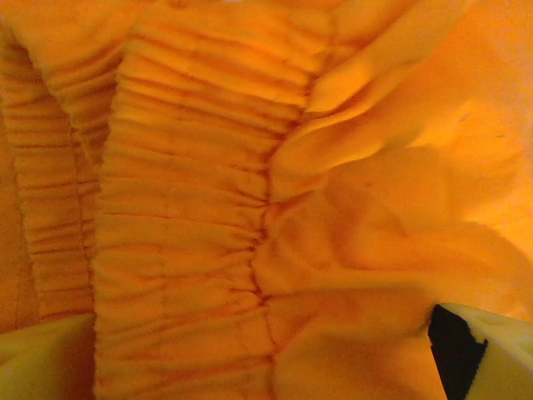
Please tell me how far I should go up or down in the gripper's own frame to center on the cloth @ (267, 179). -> Up: 1.4 inches.
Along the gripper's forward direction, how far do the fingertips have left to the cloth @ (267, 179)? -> About 0.8 inches.
